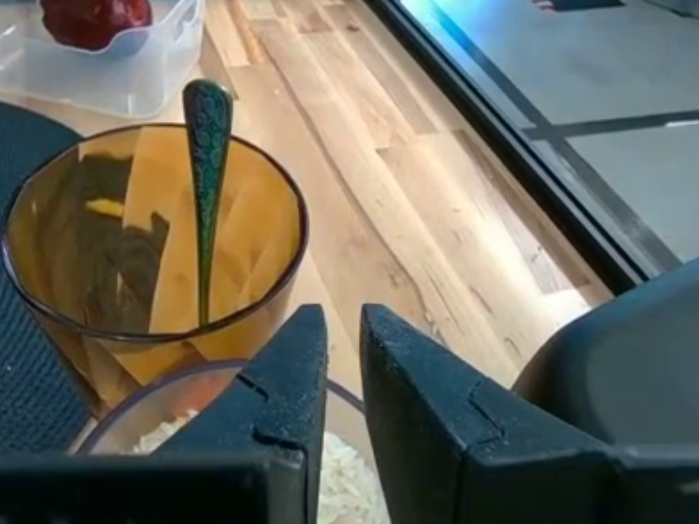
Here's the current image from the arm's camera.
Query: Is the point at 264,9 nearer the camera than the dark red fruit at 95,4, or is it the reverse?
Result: dark red fruit at 95,4
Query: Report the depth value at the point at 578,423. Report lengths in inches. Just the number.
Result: 5.9
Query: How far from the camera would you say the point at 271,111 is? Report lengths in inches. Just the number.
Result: 18.7
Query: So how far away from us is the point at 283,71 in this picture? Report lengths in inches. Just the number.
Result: 20.4
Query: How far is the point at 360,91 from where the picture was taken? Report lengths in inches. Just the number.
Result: 20.3
